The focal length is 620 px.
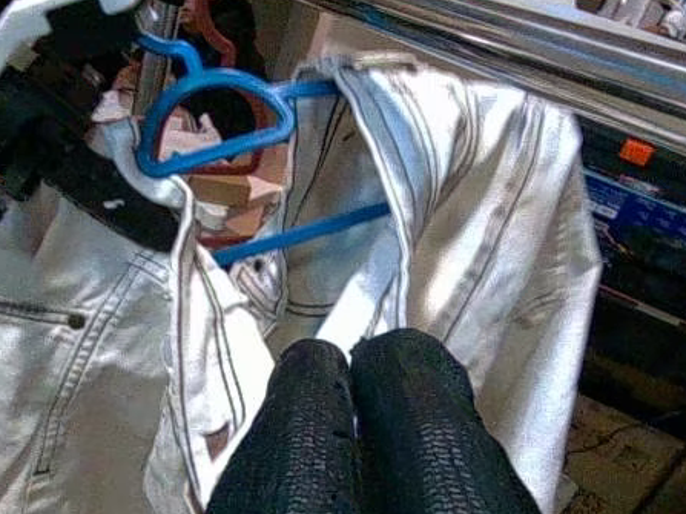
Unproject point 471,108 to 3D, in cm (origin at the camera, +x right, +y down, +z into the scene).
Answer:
(6.5, -7.6, 32.8)

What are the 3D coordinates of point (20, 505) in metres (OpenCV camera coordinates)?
(-0.194, 0.150, 0.351)

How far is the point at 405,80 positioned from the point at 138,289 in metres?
0.180

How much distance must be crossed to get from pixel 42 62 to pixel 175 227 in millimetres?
101

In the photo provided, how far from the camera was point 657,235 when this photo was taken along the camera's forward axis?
38.05 inches

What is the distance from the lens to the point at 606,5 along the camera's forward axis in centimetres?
129.0

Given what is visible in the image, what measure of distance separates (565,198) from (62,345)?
30.2 cm

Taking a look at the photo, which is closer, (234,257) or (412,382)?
(412,382)

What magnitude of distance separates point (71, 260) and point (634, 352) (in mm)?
743

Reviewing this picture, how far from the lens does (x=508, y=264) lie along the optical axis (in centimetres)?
35.4

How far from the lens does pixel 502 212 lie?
0.348 metres

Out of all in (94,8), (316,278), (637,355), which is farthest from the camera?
(637,355)

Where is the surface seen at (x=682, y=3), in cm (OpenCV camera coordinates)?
(70.0, -52.3, 136.4)

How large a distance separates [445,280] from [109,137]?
0.190 meters

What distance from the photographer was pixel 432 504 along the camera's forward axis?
0.061 metres

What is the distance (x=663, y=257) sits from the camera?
36.92 inches

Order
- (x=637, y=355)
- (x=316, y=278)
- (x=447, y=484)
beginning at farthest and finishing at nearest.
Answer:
(x=637, y=355) → (x=316, y=278) → (x=447, y=484)

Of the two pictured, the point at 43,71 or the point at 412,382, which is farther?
the point at 43,71

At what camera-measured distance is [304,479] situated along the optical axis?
0.060 metres

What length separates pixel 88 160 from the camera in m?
0.292

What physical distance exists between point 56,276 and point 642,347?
747 mm

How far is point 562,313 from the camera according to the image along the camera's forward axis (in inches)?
15.78

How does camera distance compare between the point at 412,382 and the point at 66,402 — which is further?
the point at 66,402
